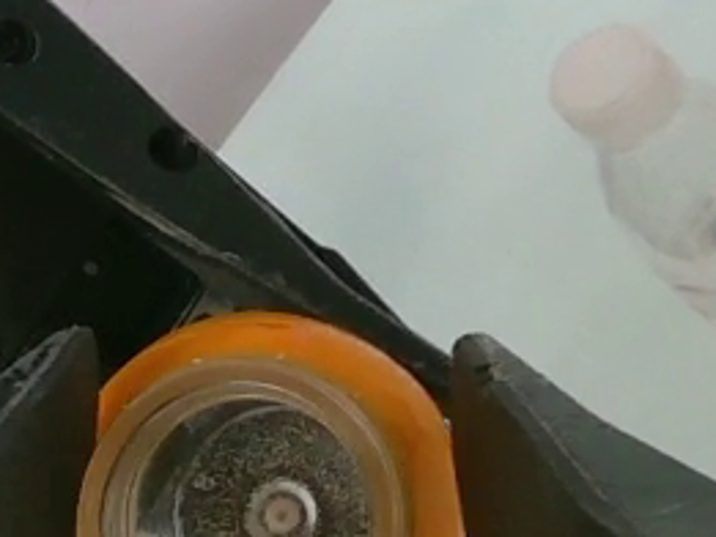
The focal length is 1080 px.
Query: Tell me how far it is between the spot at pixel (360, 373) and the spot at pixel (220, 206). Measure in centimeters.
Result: approx. 5.1 centimeters
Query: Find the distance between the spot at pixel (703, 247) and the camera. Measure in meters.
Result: approx. 0.333 meters
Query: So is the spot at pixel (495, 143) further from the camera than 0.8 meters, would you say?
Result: no
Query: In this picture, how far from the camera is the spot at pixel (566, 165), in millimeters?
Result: approx. 580 millimeters
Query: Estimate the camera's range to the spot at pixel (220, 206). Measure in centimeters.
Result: approx. 18.5 centimeters
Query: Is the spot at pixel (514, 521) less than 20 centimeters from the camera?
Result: yes
